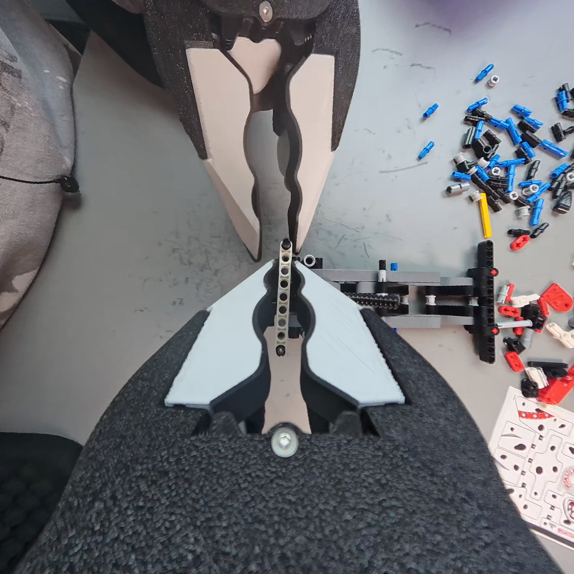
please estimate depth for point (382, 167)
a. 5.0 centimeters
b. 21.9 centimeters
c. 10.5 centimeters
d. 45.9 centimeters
b. 21.9 centimeters
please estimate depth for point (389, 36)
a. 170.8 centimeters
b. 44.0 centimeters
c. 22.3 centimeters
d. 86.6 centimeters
c. 22.3 centimeters
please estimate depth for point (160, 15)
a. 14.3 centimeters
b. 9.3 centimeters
b. 9.3 centimeters
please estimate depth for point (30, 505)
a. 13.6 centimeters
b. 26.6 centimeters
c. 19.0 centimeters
c. 19.0 centimeters
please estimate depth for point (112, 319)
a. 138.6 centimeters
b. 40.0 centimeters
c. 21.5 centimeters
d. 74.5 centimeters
c. 21.5 centimeters
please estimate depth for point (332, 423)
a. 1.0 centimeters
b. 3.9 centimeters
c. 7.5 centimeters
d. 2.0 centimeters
c. 7.5 centimeters
